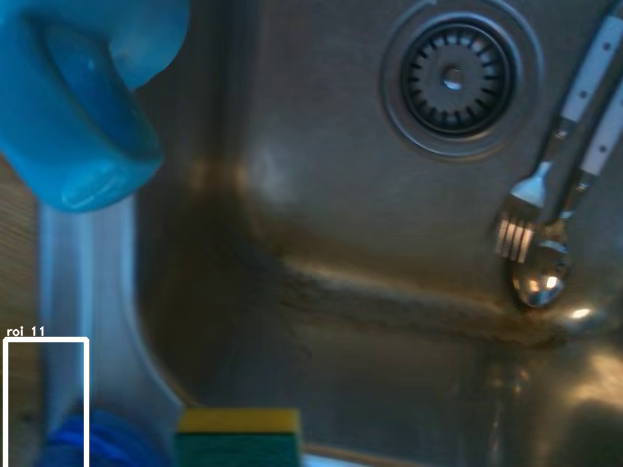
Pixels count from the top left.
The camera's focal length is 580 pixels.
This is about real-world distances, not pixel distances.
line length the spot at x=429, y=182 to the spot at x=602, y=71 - 10.3 centimetres
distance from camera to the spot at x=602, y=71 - 30.4 centimetres
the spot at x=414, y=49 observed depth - 30.4 centimetres
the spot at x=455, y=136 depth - 31.4 centimetres
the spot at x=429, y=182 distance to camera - 32.3 centimetres
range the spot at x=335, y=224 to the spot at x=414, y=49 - 10.3 centimetres
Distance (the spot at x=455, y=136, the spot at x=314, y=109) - 7.7 centimetres
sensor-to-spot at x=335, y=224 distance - 33.2 centimetres
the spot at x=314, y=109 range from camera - 31.5 centimetres
